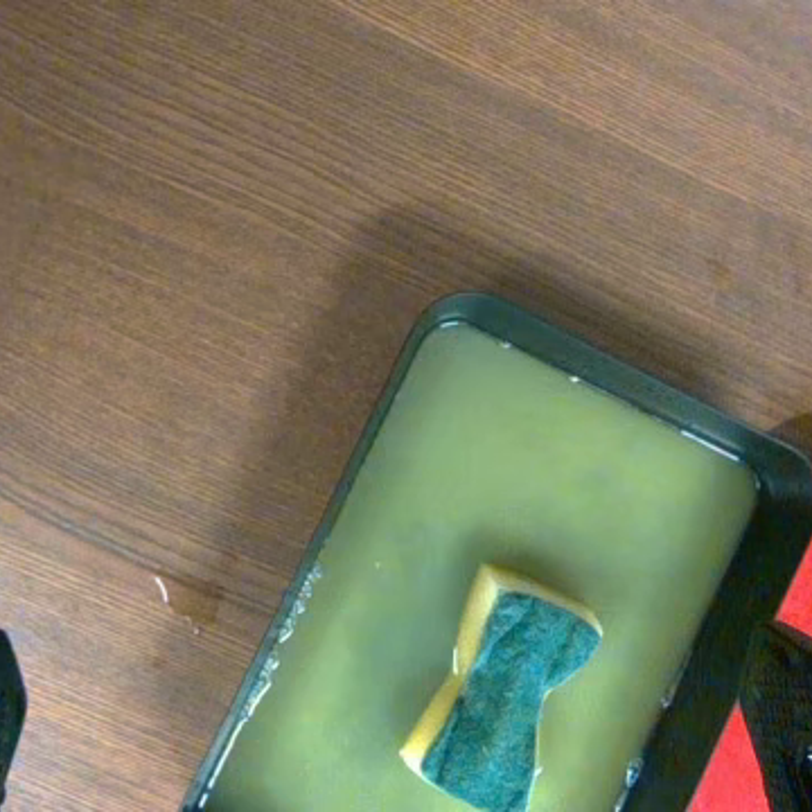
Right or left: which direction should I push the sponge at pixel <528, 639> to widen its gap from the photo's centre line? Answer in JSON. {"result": "right"}
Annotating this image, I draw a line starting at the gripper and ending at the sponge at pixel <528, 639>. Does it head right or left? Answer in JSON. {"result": "right"}
